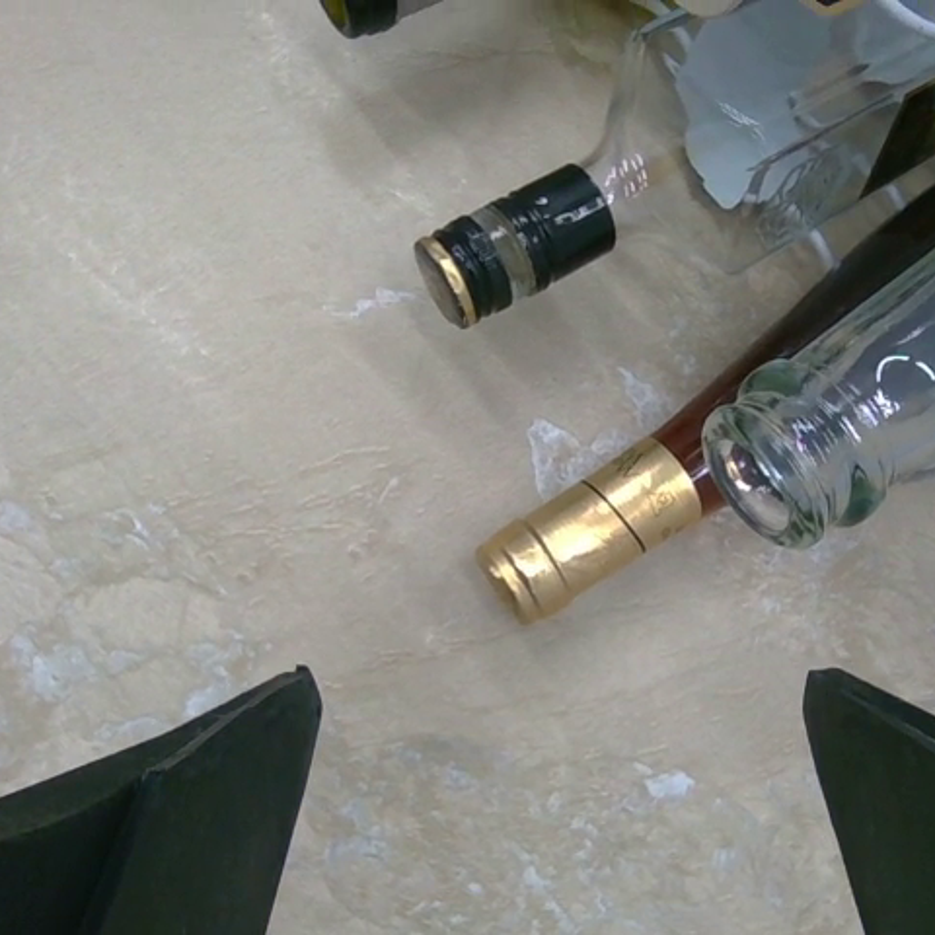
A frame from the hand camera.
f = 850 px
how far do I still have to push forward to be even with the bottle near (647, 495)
Roughly 9.4 centimetres ahead of the tips.

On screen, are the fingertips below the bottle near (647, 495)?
Yes.

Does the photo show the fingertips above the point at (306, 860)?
Yes.

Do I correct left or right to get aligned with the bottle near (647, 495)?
Hmm, right.

